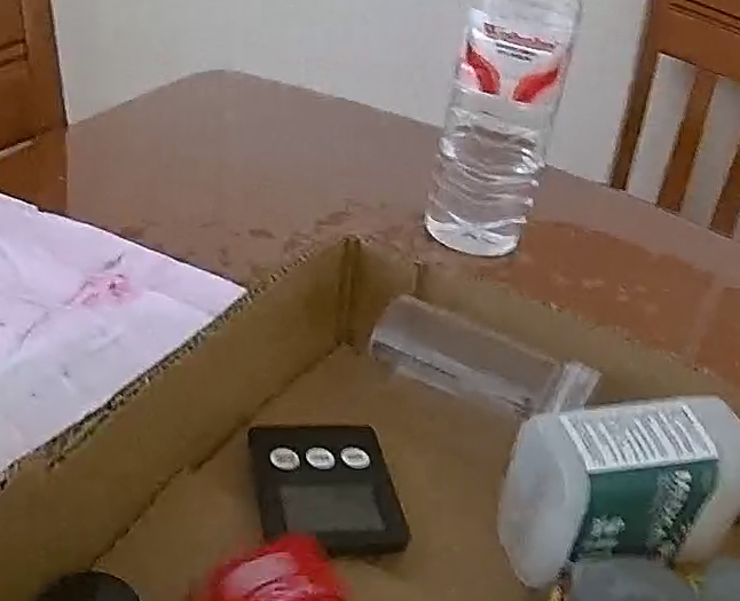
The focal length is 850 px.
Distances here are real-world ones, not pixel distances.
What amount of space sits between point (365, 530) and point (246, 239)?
256mm

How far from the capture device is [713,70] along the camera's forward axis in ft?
3.511

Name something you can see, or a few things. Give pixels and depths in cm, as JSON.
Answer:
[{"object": "cardboard box", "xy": [79, 448], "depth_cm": 25.7}]

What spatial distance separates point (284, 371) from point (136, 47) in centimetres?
143.7

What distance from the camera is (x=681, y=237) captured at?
0.587 metres

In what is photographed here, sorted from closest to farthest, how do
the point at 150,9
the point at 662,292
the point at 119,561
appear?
the point at 119,561
the point at 662,292
the point at 150,9

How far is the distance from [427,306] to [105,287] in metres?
0.188

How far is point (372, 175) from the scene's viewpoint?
599 millimetres

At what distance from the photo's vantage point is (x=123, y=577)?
0.277 meters

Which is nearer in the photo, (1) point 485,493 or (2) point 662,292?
(1) point 485,493

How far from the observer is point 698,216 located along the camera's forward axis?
1.174 meters

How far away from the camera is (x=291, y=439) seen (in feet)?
1.080

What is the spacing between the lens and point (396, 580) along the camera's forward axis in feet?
0.952

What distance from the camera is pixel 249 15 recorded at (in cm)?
147.0

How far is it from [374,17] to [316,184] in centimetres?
87.4

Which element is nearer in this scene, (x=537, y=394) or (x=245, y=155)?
(x=537, y=394)

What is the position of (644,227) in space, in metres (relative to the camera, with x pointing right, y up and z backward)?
(0.195, 0.059, -0.593)

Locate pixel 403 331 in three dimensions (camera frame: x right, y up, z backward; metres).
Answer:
(0.014, -0.012, -0.346)
